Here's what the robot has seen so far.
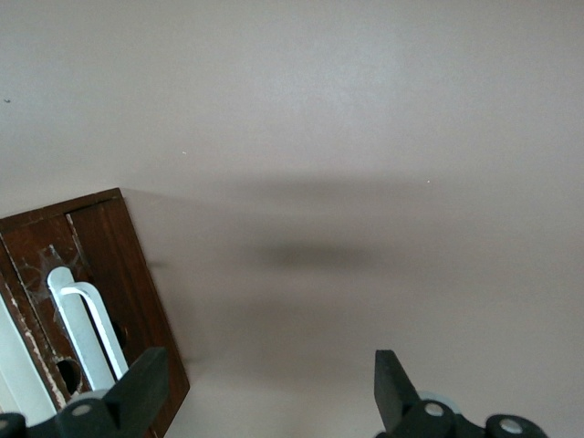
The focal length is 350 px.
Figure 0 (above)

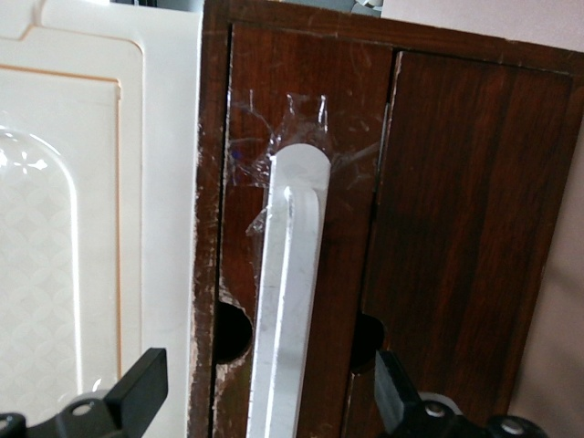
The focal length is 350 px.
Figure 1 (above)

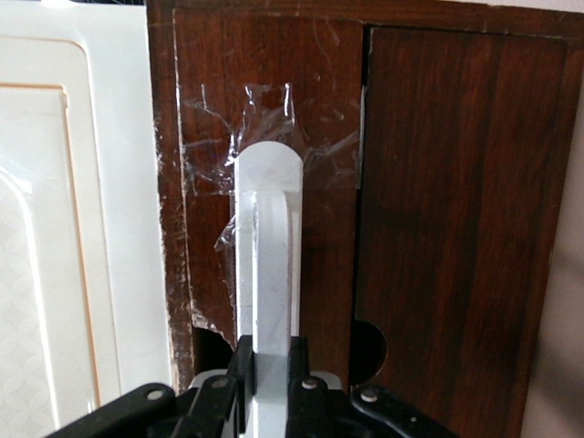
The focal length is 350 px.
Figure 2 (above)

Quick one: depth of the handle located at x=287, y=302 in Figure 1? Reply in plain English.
16.4 cm from the camera.
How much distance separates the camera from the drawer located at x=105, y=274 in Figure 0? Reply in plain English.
It's roughly 44.5 cm from the lens.
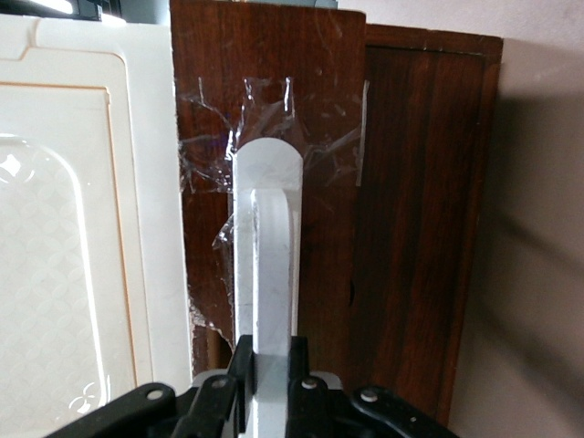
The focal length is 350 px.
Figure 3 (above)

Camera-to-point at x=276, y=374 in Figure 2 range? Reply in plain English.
Close to 14.3 cm.
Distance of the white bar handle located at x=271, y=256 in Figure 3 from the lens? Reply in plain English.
Maybe 13.3 cm.
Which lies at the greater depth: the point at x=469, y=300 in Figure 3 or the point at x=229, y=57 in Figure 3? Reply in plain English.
The point at x=469, y=300 in Figure 3 is the farther one.
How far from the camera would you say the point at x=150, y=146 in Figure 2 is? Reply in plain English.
About 16.5 cm from the camera.
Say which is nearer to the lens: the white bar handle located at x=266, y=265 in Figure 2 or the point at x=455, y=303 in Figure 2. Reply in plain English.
The white bar handle located at x=266, y=265 in Figure 2 is closer.
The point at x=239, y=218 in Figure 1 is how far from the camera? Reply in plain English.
I'd say 18.4 cm.
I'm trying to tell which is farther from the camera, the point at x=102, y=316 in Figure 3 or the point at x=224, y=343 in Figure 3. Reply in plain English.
I think the point at x=102, y=316 in Figure 3.
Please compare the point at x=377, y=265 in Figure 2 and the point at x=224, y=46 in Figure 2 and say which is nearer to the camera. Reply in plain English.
The point at x=224, y=46 in Figure 2, by the look of it.
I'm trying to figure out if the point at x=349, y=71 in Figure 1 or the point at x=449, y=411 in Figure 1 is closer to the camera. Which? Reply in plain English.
The point at x=449, y=411 in Figure 1, by the look of it.
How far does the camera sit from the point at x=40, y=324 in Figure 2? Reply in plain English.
18.1 cm, roughly.
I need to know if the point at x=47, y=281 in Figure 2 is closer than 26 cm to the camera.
yes
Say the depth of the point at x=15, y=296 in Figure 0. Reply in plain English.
32.9 cm or so.
